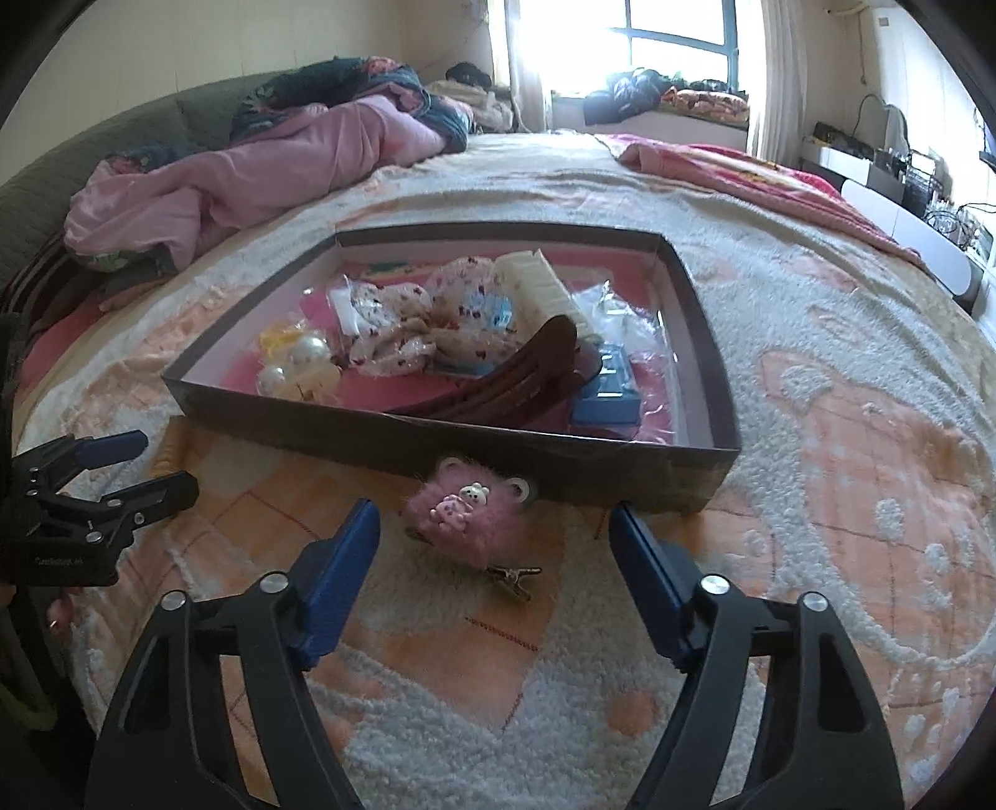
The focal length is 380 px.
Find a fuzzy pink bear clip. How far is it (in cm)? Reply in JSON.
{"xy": [468, 513], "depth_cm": 10.9}
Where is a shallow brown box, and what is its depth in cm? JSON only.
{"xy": [679, 476], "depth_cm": 12.1}
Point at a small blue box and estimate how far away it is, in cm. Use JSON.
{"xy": [610, 400], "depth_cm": 15.1}
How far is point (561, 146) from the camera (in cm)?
96.4
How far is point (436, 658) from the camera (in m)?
0.100
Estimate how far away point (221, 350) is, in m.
0.219
